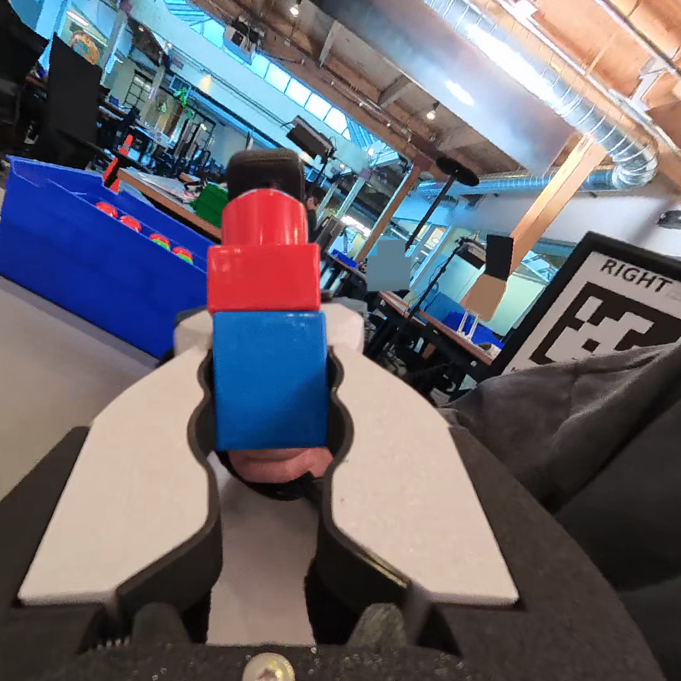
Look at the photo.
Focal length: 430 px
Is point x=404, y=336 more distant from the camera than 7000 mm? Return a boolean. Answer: false
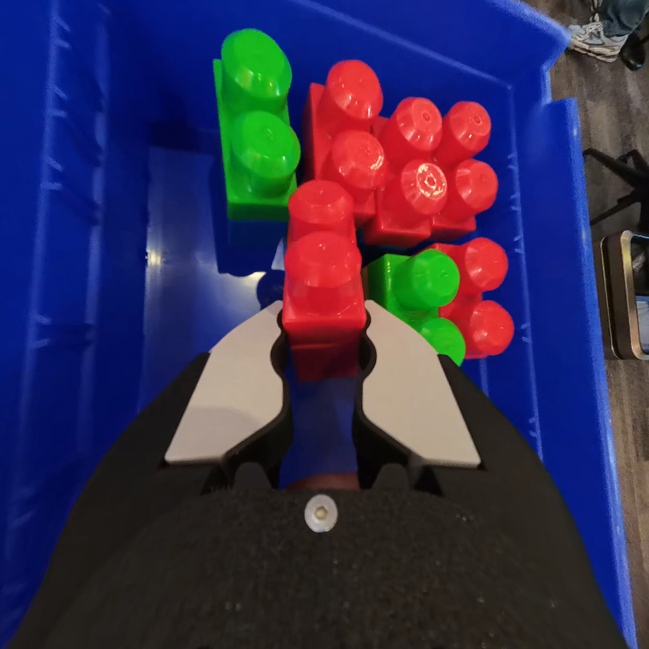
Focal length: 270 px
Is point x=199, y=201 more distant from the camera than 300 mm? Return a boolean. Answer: false
